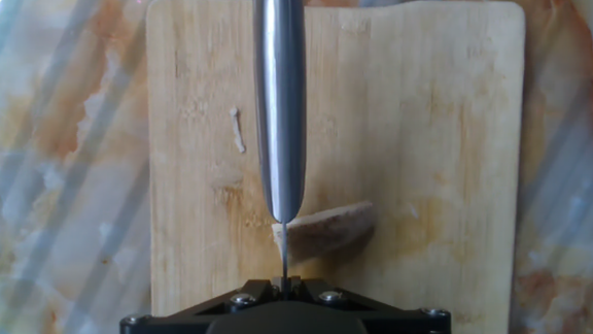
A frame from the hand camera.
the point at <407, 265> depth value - 31 centimeters.
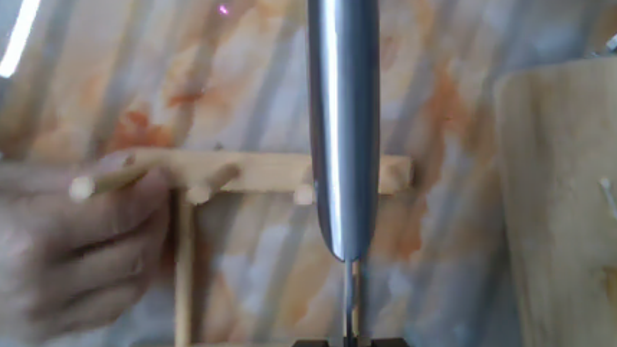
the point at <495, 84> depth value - 36 centimeters.
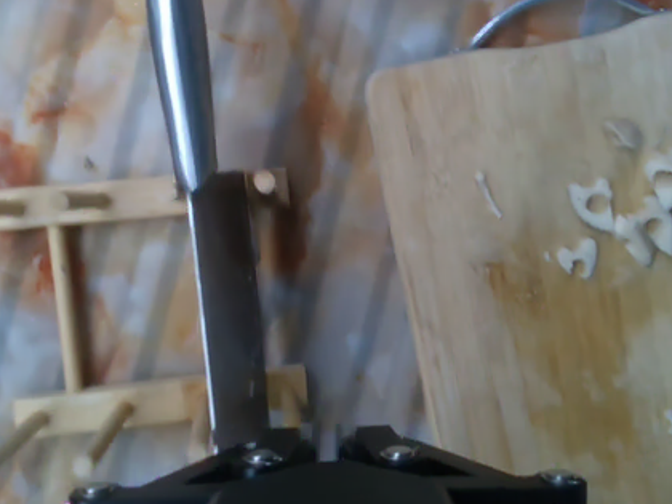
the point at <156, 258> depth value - 41 centimeters.
